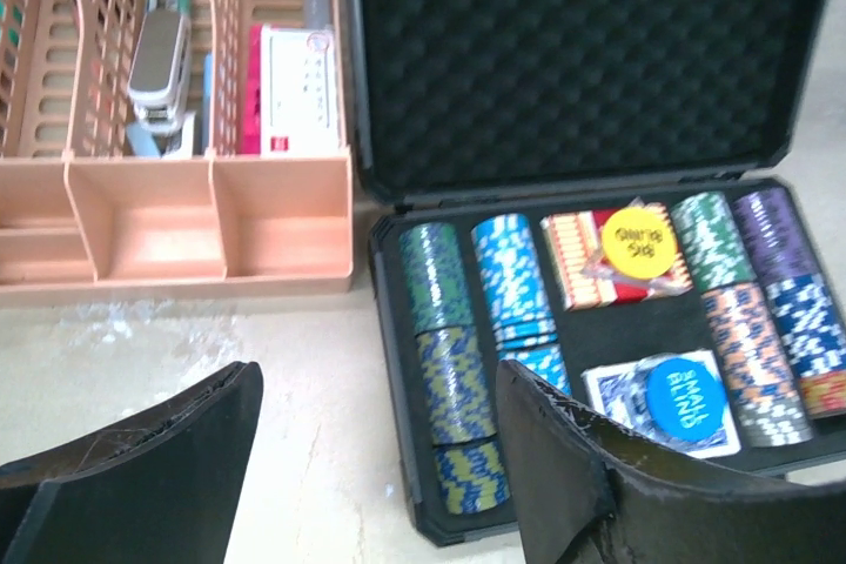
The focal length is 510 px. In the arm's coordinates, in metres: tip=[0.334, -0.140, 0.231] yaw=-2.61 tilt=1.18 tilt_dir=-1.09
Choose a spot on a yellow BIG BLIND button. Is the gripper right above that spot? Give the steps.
Yellow BIG BLIND button: pixel (636, 234)
Spot straight below the gripper: (353, 426)
Gap right in the picture ≈ 0.178 m
Gap up in the picture ≈ 0.118 m
Picture right, in the arm's axes = (cos(yaw), sin(yaw)) = (cos(-2.61), sin(-2.61)) = (-0.862, -0.507)
Picture up, in the arm's axes = (-sin(yaw), cos(yaw)) = (0.507, -0.862)
Move = gap right × picture right + gap up × picture up = 0.178 × (-0.862, -0.507) + 0.118 × (0.507, -0.862) = (-0.094, -0.192) m
New position = tip + move = (0.334, -0.140) + (-0.094, -0.192) = (0.240, -0.332) m
Distance to move = √((-0.094)² + (-0.192)²) = 0.214 m
Lined up (within 0.02 m)? 0.214 ≥ 0.02, so no
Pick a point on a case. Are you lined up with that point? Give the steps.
Case: pixel (550, 106)
Spot straight below the gripper: (353, 426)
Gap right in the picture ≈ 0.128 m
Gap up in the picture ≈ 0.214 m
Picture right, in the arm's axes = (cos(yaw), sin(yaw)) = (cos(-2.61), sin(-2.61)) = (-0.862, -0.507)
Picture up, in the arm's axes = (-sin(yaw), cos(yaw)) = (0.507, -0.862)
Move = gap right × picture right + gap up × picture up = 0.128 × (-0.862, -0.507) + 0.214 × (0.507, -0.862) = (-0.002, -0.249) m
New position = tip + move = (0.334, -0.140) + (-0.002, -0.249) = (0.332, -0.389) m
Distance to move = √((-0.002)² + (-0.249)²) = 0.249 m
Lined up (within 0.02 m)? 0.249 ≥ 0.02, so no
